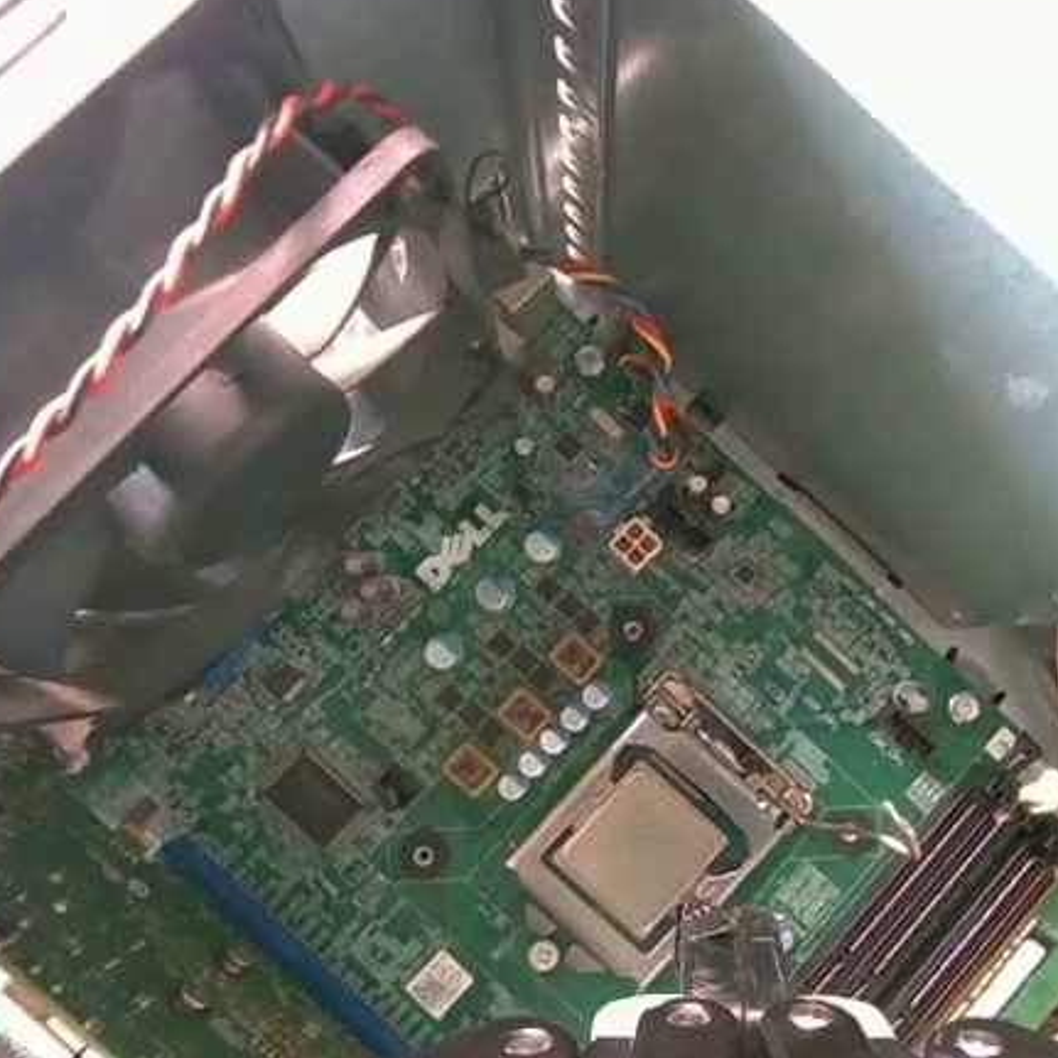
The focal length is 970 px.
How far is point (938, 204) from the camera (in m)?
0.118
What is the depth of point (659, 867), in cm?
23.3
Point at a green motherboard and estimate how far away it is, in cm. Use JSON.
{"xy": [416, 821], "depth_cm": 23.5}
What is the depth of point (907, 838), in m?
0.245
